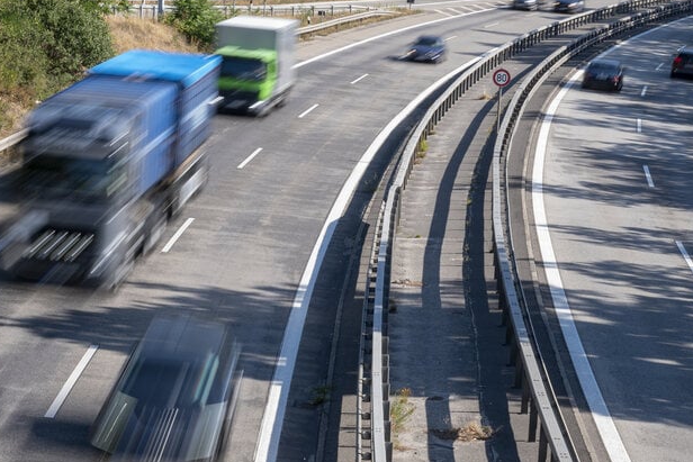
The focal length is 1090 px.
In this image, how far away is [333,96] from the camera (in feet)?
142

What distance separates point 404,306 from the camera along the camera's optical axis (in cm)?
2096

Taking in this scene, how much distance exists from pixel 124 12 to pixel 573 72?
70.1 feet

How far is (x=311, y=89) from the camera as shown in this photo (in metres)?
44.4

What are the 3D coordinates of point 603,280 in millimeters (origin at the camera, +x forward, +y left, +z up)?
(23788, -5555, -1073)

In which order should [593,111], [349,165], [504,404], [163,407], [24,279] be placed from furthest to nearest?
[593,111]
[349,165]
[24,279]
[504,404]
[163,407]

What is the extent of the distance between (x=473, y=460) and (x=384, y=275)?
19.1 ft

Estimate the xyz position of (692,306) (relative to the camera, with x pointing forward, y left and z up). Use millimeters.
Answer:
(22399, -7020, -1534)

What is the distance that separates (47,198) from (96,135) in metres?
1.47

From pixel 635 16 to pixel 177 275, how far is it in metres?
55.8

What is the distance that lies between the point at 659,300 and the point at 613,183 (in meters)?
10.8

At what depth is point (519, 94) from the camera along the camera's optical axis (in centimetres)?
4123

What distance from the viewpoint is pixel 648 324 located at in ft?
69.6

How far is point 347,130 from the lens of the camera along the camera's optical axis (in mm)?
37125

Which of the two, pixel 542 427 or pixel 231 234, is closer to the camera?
pixel 542 427

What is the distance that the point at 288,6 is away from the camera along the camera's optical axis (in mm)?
67470

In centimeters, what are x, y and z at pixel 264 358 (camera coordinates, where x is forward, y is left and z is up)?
(1853, 139, -217)

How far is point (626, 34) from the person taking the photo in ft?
222

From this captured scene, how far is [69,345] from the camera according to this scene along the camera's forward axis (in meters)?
18.0

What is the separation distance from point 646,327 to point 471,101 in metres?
24.2

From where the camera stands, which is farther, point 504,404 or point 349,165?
point 349,165

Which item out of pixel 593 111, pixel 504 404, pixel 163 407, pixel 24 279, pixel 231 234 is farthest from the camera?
pixel 593 111
